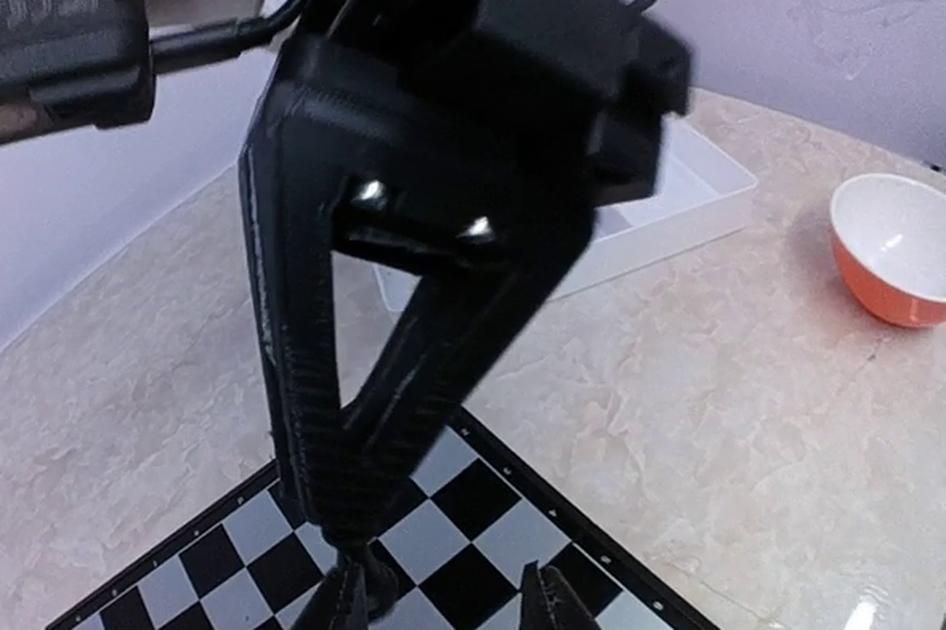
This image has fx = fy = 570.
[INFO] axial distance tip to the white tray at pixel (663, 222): 0.261 m
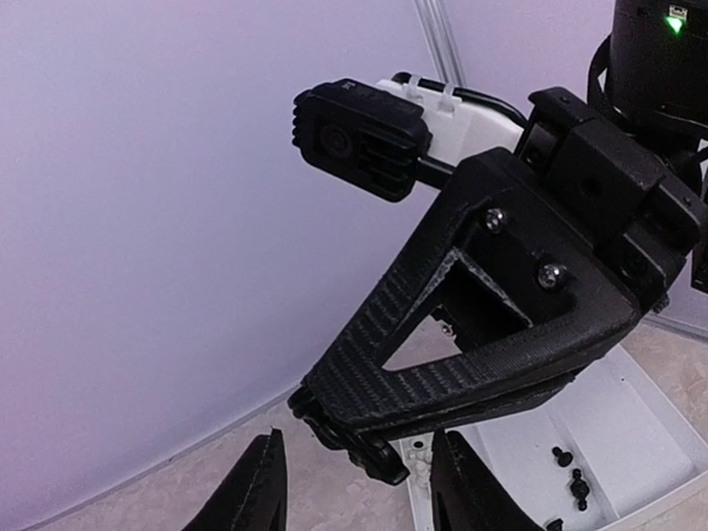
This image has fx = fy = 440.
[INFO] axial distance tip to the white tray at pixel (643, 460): 0.118 m
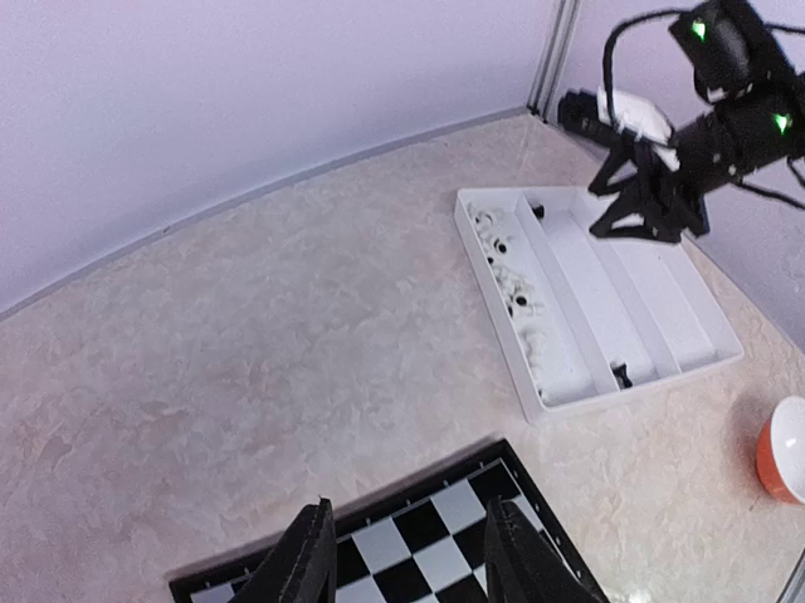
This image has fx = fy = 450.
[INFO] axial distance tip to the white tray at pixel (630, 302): 0.327 m
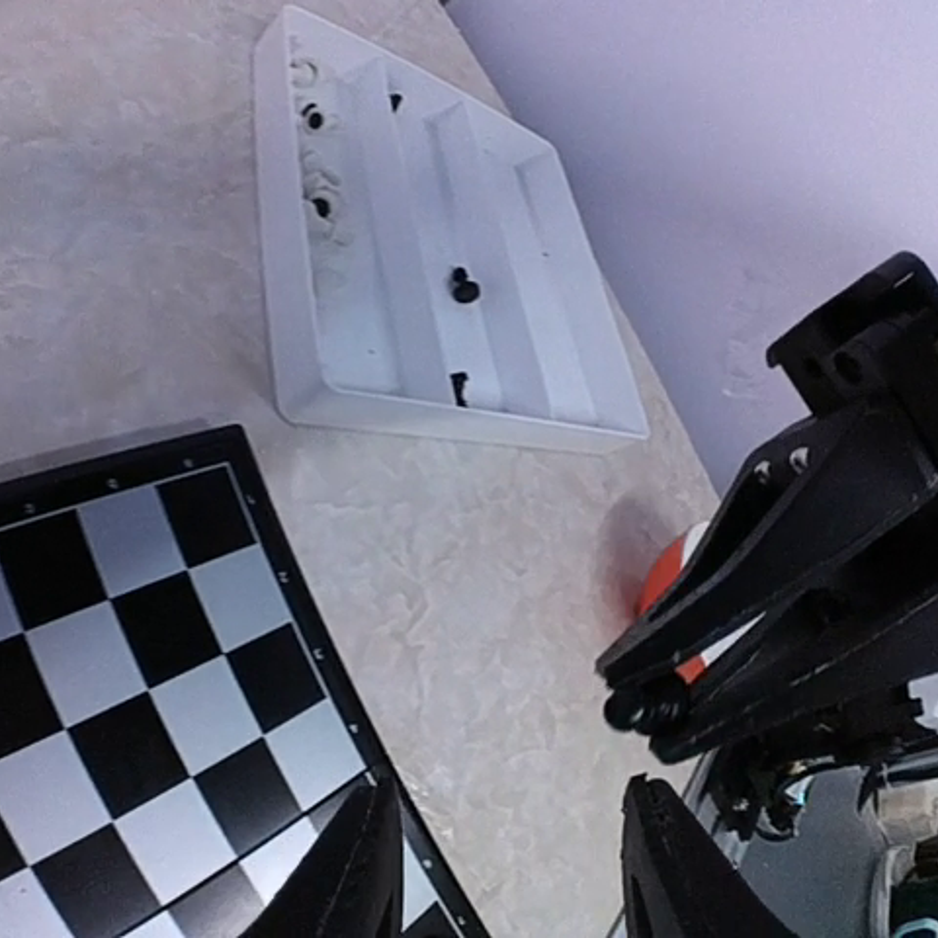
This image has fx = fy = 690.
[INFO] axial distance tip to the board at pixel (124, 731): 0.066 m
